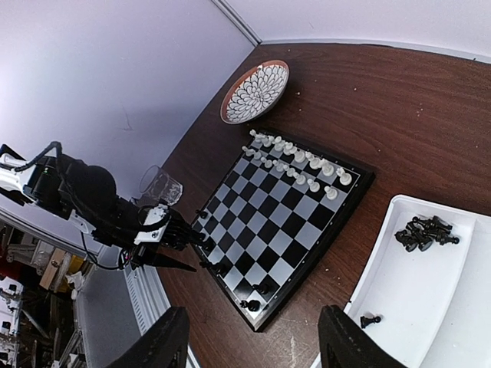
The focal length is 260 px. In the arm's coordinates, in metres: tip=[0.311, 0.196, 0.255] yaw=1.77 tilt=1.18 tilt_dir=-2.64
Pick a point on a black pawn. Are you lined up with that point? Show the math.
Black pawn: pixel (263, 289)
Spot straight below the gripper: (377, 330)
Gap right in the picture ~ -0.146 m
Gap up in the picture ~ 0.082 m
Picture right, in the arm's axes = (cos(yaw), sin(yaw)) = (cos(1.77), sin(1.77)) = (-0.198, 0.980)
Picture up, in the arm's axes = (-sin(yaw), cos(yaw)) = (-0.980, -0.198)
Move = gap right * picture right + gap up * picture up = -0.146 * (-0.198, 0.980) + 0.082 * (-0.980, -0.198) = (-0.051, -0.159) m
Target = tip + move = (0.311, 0.196) + (-0.051, -0.159) = (0.260, 0.037) m
Distance to move = sqrt((-0.051)**2 + (-0.159)**2) = 0.167 m
Lined up (within 0.02 m)? 0.167 >= 0.02, so no
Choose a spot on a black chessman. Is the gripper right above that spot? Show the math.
Black chessman: pixel (253, 306)
Spot straight below the gripper: (377, 330)
Gap right in the picture ~ -0.164 m
Gap up in the picture ~ 0.059 m
Picture right, in the arm's axes = (cos(yaw), sin(yaw)) = (cos(1.77), sin(1.77)) = (-0.198, 0.980)
Picture up, in the arm's axes = (-sin(yaw), cos(yaw)) = (-0.980, -0.198)
Move = gap right * picture right + gap up * picture up = -0.164 * (-0.198, 0.980) + 0.059 * (-0.980, -0.198) = (-0.025, -0.172) m
Target = tip + move = (0.311, 0.196) + (-0.025, -0.172) = (0.286, 0.024) m
Distance to move = sqrt((-0.025)**2 + (-0.172)**2) = 0.174 m
Lined up (within 0.02 m)? 0.174 >= 0.02, so no
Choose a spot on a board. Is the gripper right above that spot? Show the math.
Board: pixel (271, 228)
Spot straight below the gripper: (377, 330)
Gap right in the picture ~ -0.127 m
Gap up in the picture ~ 0.178 m
Picture right, in the arm's axes = (cos(yaw), sin(yaw)) = (cos(1.77), sin(1.77)) = (-0.198, 0.980)
Picture up, in the arm's axes = (-sin(yaw), cos(yaw)) = (-0.980, -0.198)
Move = gap right * picture right + gap up * picture up = -0.127 * (-0.198, 0.980) + 0.178 * (-0.980, -0.198) = (-0.149, -0.160) m
Target = tip + move = (0.311, 0.196) + (-0.149, -0.160) = (0.162, 0.036) m
Distance to move = sqrt((-0.149)**2 + (-0.160)**2) = 0.219 m
Lined up (within 0.02 m)? 0.219 >= 0.02, so no
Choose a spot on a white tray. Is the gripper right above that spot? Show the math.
White tray: pixel (406, 287)
Spot straight below the gripper: (377, 330)
Gap right in the picture ~ 0.044 m
Gap up in the picture ~ 0.040 m
Picture right, in the arm's axes = (cos(yaw), sin(yaw)) = (cos(1.77), sin(1.77)) = (-0.198, 0.980)
Picture up, in the arm's axes = (-sin(yaw), cos(yaw)) = (-0.980, -0.198)
Move = gap right * picture right + gap up * picture up = 0.044 * (-0.198, 0.980) + 0.040 * (-0.980, -0.198) = (-0.048, 0.035) m
Target = tip + move = (0.311, 0.196) + (-0.048, 0.035) = (0.263, 0.231) m
Distance to move = sqrt((-0.048)**2 + 0.035**2) = 0.059 m
Lined up (within 0.02 m)? 0.059 >= 0.02, so no
